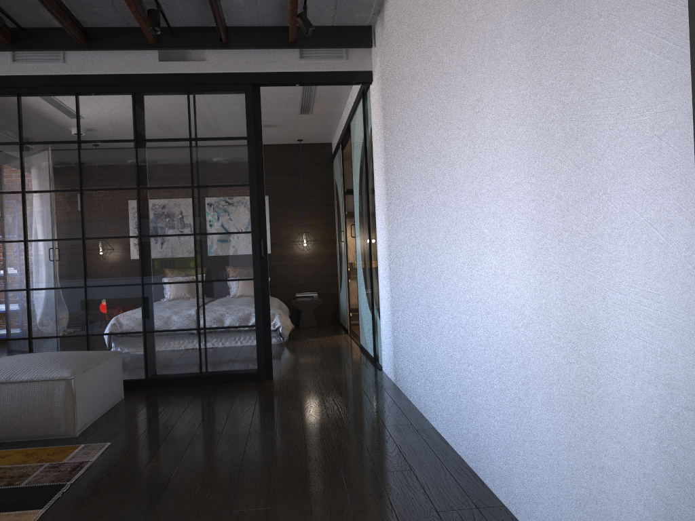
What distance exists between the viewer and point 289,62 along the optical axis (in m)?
4.79

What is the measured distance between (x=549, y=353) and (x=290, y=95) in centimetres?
528

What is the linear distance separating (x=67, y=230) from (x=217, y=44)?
1831 mm

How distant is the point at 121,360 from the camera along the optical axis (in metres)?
4.38

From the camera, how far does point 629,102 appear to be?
1.31 metres

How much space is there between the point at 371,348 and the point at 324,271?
3.61 m

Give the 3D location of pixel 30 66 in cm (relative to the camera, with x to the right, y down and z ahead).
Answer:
(-242, -151, 459)

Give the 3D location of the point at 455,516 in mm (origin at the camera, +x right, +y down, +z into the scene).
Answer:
(381, 893, 2131)

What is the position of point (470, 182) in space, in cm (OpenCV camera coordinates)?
(50, -33, 244)

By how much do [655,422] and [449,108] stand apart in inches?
69.9

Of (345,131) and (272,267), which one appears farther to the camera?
(272,267)

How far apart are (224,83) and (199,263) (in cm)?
143

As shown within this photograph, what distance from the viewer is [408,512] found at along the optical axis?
2.18 meters

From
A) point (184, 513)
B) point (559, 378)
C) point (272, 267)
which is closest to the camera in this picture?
point (559, 378)

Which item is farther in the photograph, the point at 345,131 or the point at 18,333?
the point at 345,131

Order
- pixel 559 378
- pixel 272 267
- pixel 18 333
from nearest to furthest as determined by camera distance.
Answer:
pixel 559 378
pixel 18 333
pixel 272 267

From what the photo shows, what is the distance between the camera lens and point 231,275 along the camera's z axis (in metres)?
4.77

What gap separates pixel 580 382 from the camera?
5.20 feet

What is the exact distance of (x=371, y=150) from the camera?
526 centimetres

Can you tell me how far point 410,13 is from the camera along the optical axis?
134 inches

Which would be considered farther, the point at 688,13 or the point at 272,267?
the point at 272,267

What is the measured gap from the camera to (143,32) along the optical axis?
4.46m

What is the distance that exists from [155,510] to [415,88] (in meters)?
2.46
